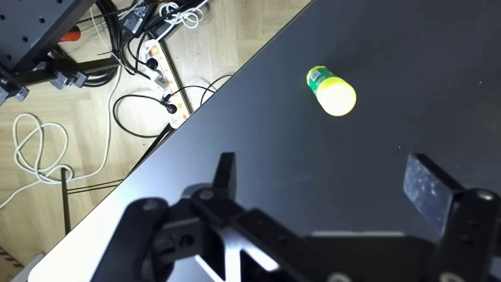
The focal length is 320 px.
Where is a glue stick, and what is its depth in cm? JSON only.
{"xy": [331, 90], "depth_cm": 27.9}
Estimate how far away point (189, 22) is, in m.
1.078
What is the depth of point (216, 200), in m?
0.113
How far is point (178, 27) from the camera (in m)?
1.088
